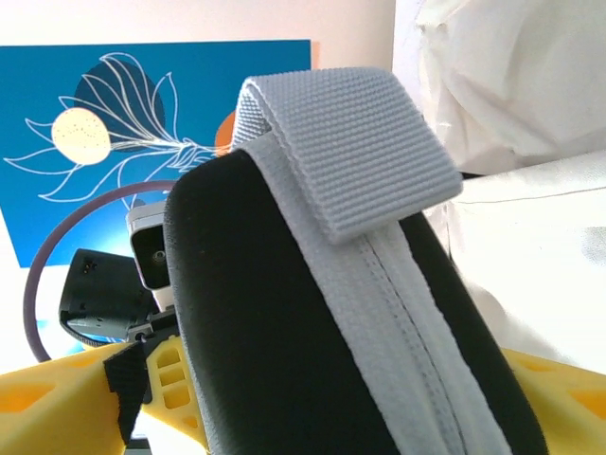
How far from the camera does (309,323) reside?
0.059 m

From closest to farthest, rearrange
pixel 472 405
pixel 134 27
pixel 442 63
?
pixel 472 405 → pixel 442 63 → pixel 134 27

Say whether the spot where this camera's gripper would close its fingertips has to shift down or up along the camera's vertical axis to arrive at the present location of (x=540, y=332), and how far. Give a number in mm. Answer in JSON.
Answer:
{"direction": "down", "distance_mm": 43}

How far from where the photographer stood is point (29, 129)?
675mm

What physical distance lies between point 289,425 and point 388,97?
62 mm

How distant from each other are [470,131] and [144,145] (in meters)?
0.595

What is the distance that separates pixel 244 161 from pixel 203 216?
0.013m

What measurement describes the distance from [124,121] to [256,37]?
0.287 meters

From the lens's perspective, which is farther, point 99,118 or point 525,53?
point 99,118

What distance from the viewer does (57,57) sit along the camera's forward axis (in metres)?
0.638

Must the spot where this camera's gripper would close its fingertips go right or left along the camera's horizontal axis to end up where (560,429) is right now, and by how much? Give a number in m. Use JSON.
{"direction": "right", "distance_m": 0.042}

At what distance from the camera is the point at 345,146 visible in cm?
6.9

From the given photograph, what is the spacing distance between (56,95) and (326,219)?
0.779 meters

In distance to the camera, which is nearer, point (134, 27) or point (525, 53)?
point (525, 53)

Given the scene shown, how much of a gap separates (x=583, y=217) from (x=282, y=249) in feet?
0.687

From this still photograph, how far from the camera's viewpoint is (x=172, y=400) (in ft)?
0.540

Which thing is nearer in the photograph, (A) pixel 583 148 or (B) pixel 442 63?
(A) pixel 583 148

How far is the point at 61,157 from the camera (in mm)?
697

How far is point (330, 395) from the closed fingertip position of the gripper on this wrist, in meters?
0.039

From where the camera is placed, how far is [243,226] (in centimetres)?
6.6

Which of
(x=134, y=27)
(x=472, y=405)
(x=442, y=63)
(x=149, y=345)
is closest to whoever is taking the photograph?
(x=472, y=405)

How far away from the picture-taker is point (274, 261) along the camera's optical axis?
0.207 feet

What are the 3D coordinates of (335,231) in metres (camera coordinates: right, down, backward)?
(0.006, 0.001, -0.062)

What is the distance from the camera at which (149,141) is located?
2.303 feet

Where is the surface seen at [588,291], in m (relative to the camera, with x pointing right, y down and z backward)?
(0.163, 0.036, -0.209)

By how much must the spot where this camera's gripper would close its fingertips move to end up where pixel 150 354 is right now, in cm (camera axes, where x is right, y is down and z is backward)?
(-7.6, 2.9, -9.0)

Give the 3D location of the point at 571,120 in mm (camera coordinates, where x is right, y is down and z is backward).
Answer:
(153, -60, -208)
